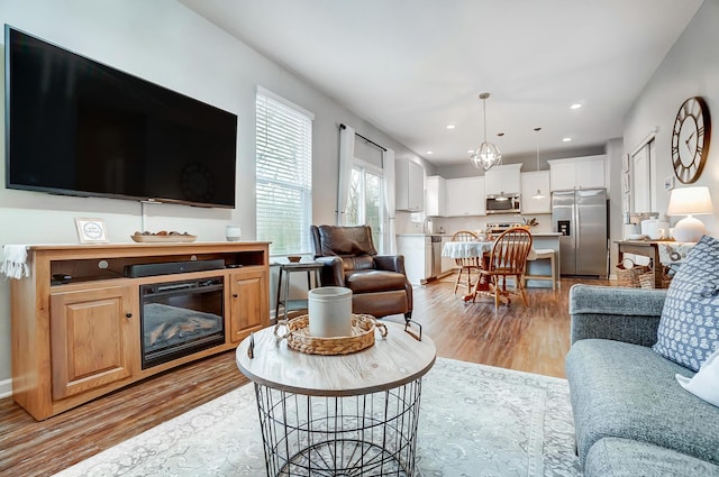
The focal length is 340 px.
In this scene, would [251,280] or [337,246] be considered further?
[337,246]

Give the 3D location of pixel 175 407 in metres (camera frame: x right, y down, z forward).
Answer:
(-0.93, 0.86, 1.70)

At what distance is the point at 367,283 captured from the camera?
120 inches

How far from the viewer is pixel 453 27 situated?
9.56 feet

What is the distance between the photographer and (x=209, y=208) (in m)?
2.84

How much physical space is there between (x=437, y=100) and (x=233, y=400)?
418 cm

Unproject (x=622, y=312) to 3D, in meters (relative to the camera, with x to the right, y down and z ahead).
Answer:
(1.03, 0.29, 1.31)

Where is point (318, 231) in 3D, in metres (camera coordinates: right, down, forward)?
(-0.43, -0.07, 3.52)

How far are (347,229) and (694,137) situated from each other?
315 cm

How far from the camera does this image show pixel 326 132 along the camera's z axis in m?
4.29

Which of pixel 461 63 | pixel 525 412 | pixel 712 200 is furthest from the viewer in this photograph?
pixel 461 63

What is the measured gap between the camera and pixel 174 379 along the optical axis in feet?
6.68

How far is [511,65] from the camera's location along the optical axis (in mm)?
3572

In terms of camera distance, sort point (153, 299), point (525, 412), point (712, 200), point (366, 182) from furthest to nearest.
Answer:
point (366, 182) → point (712, 200) → point (153, 299) → point (525, 412)

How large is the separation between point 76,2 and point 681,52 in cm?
479

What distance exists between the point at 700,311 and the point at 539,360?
4.81 ft

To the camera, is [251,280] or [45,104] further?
[251,280]

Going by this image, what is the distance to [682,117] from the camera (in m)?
3.03

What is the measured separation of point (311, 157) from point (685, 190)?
3400 mm

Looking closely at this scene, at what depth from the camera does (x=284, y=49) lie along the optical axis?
10.7ft

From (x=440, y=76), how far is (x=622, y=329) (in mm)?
3324

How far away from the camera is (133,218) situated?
2326mm

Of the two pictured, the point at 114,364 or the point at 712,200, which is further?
the point at 712,200
